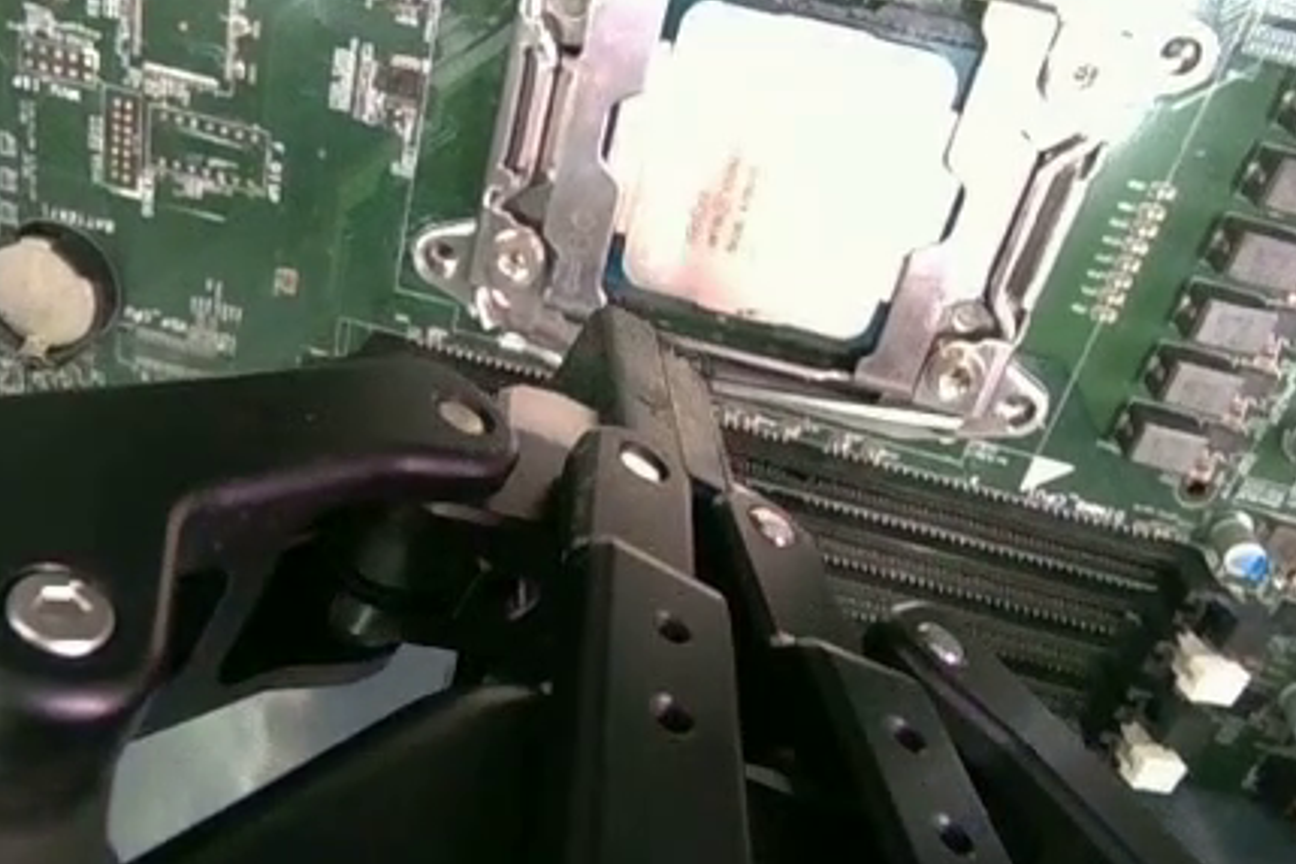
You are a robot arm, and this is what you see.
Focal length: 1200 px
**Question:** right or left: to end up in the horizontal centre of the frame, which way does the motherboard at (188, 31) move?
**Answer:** right

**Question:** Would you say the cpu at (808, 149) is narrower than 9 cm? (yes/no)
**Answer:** yes

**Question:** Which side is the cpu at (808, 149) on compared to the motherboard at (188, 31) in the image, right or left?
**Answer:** right

